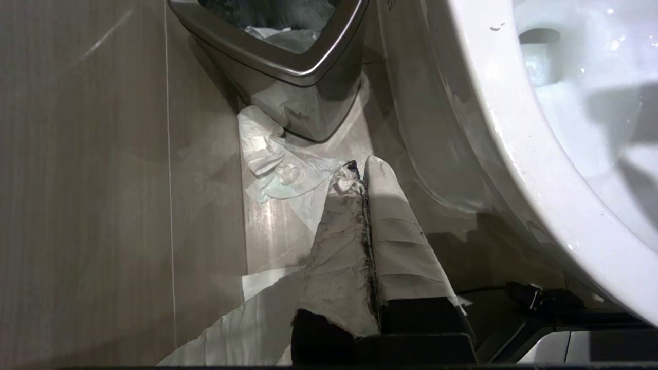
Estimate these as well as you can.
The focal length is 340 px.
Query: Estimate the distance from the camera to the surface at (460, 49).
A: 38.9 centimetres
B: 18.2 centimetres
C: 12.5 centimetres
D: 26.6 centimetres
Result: D
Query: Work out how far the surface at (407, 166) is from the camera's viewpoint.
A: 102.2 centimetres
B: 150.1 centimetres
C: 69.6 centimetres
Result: C
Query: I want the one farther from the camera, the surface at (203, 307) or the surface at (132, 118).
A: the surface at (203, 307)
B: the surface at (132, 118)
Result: A
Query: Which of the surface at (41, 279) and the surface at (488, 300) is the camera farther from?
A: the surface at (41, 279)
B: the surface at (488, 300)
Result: B
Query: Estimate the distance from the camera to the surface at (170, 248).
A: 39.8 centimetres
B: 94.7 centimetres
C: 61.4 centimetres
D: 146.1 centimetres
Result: A
